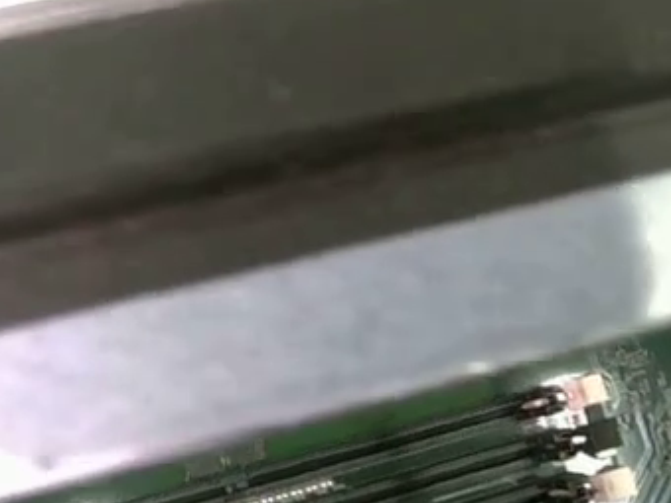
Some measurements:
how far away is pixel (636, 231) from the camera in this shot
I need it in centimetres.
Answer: 3.5 cm
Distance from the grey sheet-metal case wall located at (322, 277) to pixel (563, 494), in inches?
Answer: 6.2 in
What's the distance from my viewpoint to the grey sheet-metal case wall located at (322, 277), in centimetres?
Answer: 3.3 cm
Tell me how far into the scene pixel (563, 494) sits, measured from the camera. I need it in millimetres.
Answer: 172 mm
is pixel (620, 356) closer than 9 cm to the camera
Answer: No
